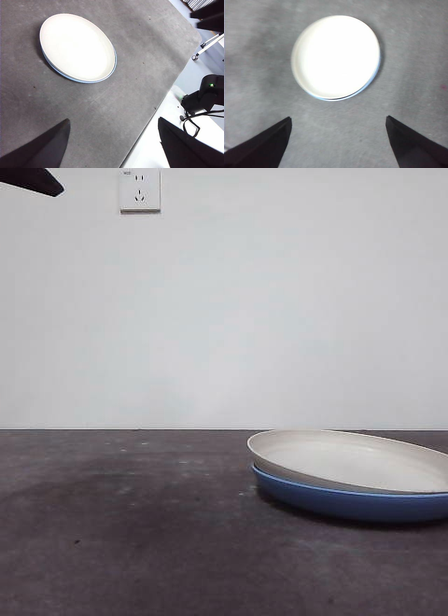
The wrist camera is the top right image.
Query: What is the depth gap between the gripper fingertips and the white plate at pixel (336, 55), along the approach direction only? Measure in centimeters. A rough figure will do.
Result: 29 centimeters.
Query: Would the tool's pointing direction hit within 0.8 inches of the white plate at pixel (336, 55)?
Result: Yes.
